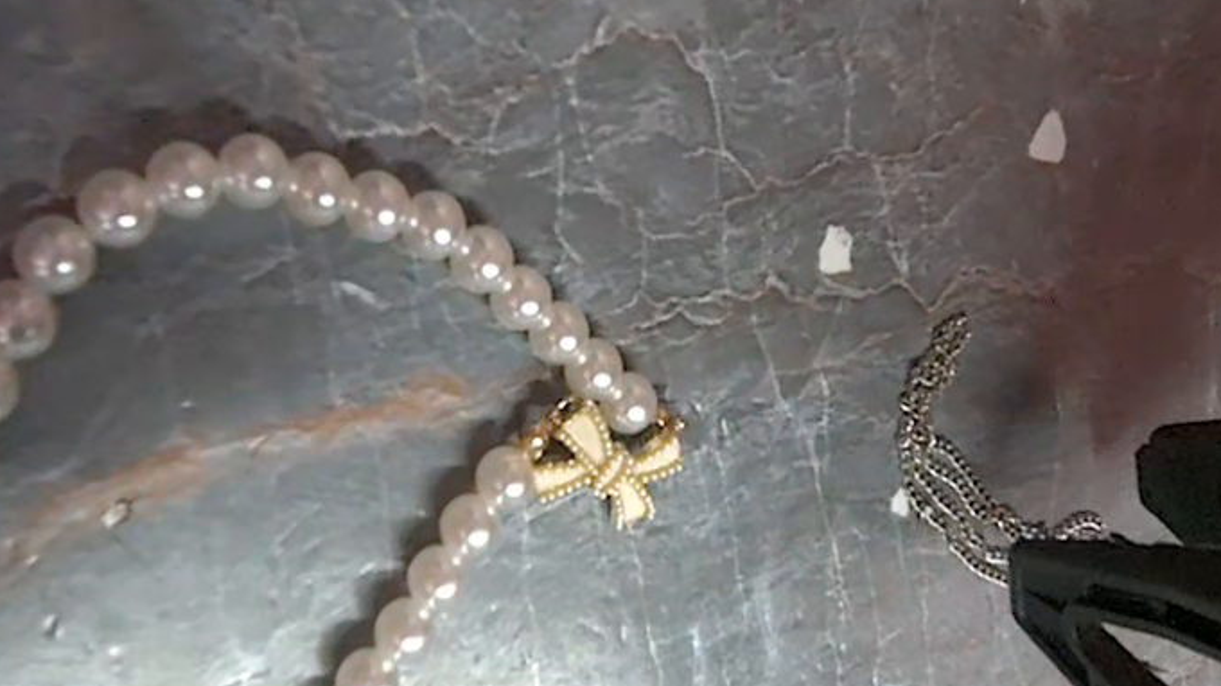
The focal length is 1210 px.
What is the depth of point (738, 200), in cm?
17.5
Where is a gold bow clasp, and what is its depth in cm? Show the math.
Pixel: (577, 455)
Edge pixels: (528, 451), (666, 475)
Apparent size = √((666 − 528)² + (475 − 451)²) = 140 px
Actual size ≈ 1.9 cm
Distance from the camera = focal length × actual size / apparent size = 1210 × 1.9 / 140 = 16.4 cm
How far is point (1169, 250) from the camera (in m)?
0.228
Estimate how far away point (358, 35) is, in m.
0.143
